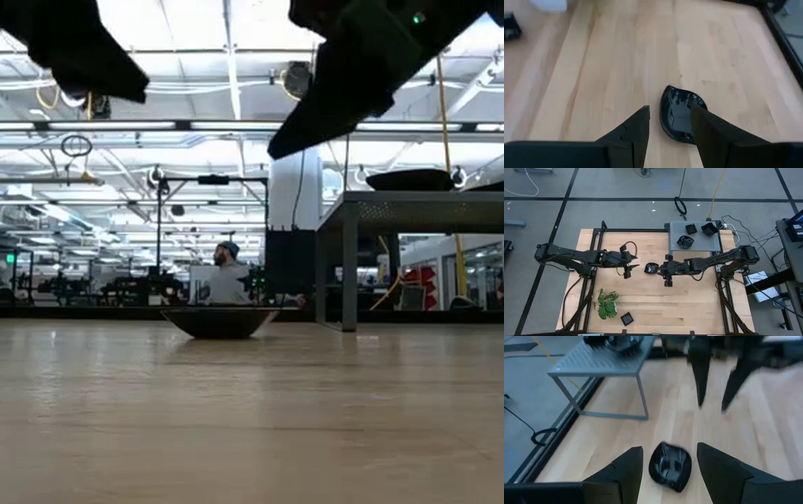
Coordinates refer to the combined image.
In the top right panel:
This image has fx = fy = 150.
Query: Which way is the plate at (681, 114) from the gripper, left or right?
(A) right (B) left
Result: (A)
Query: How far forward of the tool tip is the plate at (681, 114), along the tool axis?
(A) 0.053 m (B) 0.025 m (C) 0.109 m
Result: (C)
